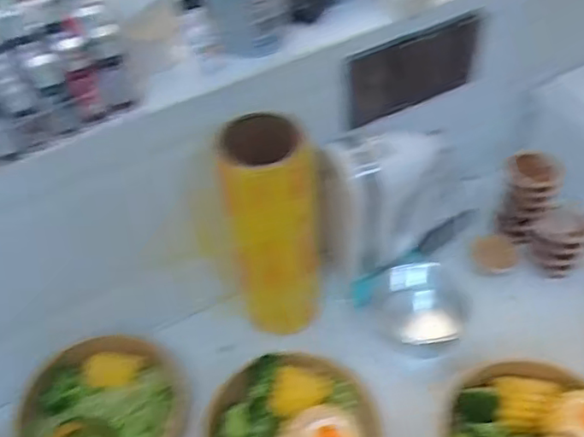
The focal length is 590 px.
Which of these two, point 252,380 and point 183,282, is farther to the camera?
point 183,282

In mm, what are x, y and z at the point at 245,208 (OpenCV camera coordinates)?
(-47, -10, 599)

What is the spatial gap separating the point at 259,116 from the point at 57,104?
0.570ft

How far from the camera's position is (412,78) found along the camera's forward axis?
0.650m

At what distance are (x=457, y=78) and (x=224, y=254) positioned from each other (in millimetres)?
332

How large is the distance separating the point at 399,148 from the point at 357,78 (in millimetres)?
87

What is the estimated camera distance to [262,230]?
0.626 metres

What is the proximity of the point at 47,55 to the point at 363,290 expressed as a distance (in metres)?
0.421

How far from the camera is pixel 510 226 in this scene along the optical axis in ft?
2.424

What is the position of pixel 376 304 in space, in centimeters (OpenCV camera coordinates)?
(9.9, 10.1, 69.6)

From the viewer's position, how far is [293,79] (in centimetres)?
62.1

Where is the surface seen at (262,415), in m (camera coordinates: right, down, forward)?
(-0.029, 0.199, 0.596)

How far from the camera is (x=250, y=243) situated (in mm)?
642

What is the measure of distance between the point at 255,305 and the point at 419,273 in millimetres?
195

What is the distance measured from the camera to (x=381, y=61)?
2.046 feet

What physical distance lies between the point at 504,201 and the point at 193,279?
0.390 metres

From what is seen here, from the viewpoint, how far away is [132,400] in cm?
61.1

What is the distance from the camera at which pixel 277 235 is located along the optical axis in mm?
629

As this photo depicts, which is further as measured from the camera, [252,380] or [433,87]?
[433,87]

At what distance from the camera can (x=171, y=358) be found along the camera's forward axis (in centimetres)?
63.9

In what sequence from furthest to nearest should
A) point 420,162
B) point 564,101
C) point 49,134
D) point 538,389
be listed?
point 564,101 → point 420,162 → point 538,389 → point 49,134

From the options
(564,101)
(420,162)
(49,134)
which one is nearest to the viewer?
(49,134)
